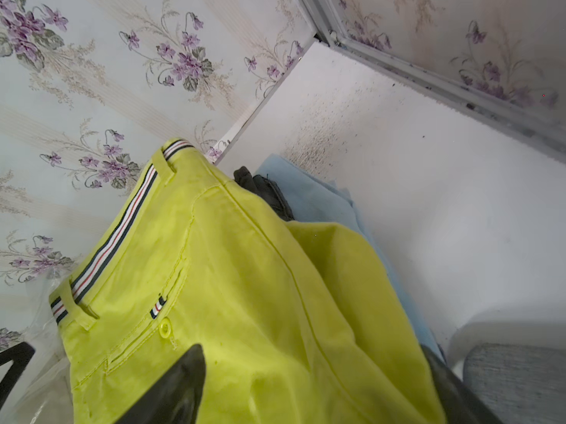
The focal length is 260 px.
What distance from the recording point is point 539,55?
0.703 feet

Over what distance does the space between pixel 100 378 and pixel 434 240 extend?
0.318 metres

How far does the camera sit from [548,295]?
7.07 inches

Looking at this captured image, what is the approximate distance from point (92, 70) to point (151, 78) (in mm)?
76

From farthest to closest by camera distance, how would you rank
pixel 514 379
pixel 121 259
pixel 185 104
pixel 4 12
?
pixel 185 104 > pixel 4 12 > pixel 121 259 > pixel 514 379

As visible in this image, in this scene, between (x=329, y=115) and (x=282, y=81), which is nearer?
(x=329, y=115)

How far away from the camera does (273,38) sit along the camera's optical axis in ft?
1.560

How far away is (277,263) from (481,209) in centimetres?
20.4

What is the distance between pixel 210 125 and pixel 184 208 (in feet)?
1.172

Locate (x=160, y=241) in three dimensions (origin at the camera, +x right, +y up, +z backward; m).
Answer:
(-0.100, -0.023, -0.224)

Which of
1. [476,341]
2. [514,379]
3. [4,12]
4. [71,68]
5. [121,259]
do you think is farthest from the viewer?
[71,68]

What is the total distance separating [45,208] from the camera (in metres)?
0.488

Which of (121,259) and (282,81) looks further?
(282,81)

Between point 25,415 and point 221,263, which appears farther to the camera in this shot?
point 25,415

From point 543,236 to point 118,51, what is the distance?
0.554 metres

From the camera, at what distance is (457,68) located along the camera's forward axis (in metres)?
0.309

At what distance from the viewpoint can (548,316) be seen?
176mm

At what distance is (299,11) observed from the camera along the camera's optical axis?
1.529ft

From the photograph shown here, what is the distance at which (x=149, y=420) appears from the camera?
0.074 m

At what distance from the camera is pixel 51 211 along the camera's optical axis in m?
0.494

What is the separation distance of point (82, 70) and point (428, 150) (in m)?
0.485

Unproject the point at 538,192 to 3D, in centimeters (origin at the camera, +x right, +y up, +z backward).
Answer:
(21.6, 1.5, -20.2)

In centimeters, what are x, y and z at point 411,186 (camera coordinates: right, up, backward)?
(14.0, 2.5, -26.9)
